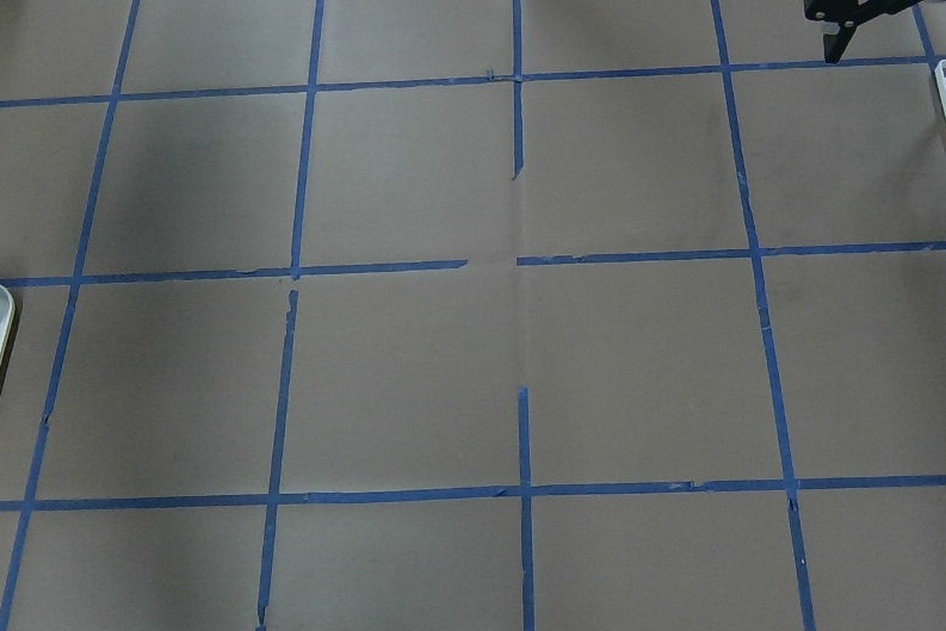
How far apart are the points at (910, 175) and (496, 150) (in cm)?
45.1
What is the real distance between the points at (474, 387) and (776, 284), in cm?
32.8
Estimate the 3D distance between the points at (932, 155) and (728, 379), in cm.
35.1
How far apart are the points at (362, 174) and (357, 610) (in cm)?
45.8
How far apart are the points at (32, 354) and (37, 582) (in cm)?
23.1
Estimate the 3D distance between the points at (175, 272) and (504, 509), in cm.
43.6
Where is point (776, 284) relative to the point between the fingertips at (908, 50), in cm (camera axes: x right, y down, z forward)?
3.3, 14.7, 34.9
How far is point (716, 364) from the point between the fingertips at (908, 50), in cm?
39.1
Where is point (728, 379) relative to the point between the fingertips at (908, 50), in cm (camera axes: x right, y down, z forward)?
-2.7, 24.1, 31.0
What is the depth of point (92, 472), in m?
0.814
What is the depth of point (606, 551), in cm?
75.9
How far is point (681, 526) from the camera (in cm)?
76.7
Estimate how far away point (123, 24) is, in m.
1.048
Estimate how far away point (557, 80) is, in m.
0.981
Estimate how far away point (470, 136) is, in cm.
95.3
